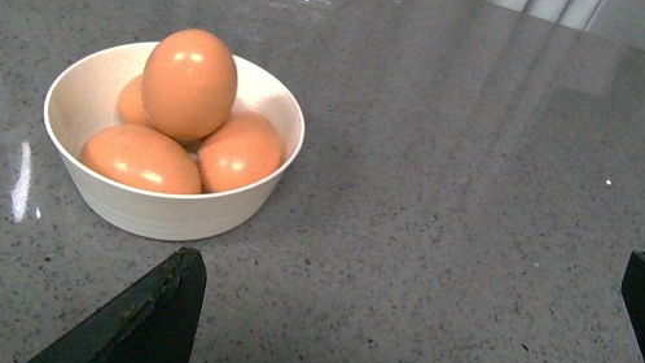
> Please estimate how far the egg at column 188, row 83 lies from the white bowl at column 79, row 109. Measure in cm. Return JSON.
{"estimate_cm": 6.6}
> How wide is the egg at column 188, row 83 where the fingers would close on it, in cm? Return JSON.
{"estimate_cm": 4.1}
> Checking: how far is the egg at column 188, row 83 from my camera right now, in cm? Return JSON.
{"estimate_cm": 22.8}
